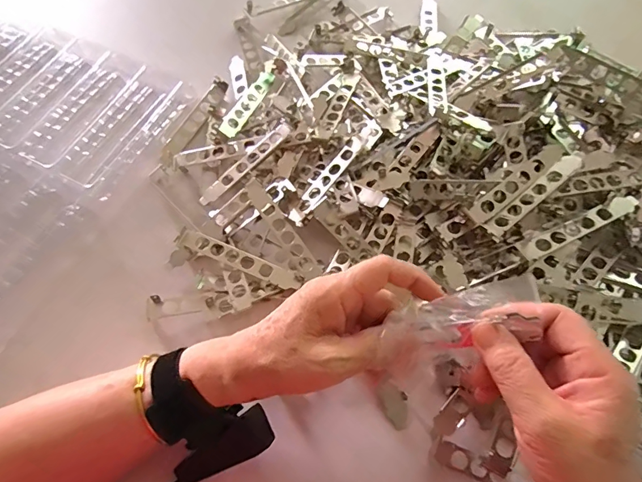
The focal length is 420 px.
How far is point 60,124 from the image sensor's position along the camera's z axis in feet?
1.54

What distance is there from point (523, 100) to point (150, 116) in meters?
0.42

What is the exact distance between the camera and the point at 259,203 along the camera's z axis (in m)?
0.40

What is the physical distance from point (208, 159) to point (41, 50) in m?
0.29

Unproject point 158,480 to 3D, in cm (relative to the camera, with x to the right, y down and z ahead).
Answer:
(-12.2, 18.0, 31.1)

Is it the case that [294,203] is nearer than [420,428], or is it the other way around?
[420,428]

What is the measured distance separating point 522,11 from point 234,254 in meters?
0.55

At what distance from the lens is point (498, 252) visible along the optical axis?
1.244 ft

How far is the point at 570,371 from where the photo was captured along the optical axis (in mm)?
244

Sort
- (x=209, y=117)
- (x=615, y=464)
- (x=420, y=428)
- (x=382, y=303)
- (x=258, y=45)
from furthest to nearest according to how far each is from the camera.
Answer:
(x=258, y=45)
(x=209, y=117)
(x=420, y=428)
(x=382, y=303)
(x=615, y=464)

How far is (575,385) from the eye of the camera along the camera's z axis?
240mm

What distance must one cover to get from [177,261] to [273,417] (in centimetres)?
16.8

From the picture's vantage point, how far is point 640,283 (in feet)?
1.20

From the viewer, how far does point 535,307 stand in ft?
0.86

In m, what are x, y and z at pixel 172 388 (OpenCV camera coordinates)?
(-0.099, 0.098, 0.276)

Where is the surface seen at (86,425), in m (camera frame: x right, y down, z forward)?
(-0.152, 0.119, 0.267)

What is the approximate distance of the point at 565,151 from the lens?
0.40 metres

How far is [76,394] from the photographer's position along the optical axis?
0.28m

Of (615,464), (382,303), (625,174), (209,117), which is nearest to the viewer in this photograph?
(615,464)

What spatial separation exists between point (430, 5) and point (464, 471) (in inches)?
21.29

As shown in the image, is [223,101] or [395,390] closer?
[395,390]

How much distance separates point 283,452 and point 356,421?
0.06m

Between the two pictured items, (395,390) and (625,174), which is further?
(625,174)
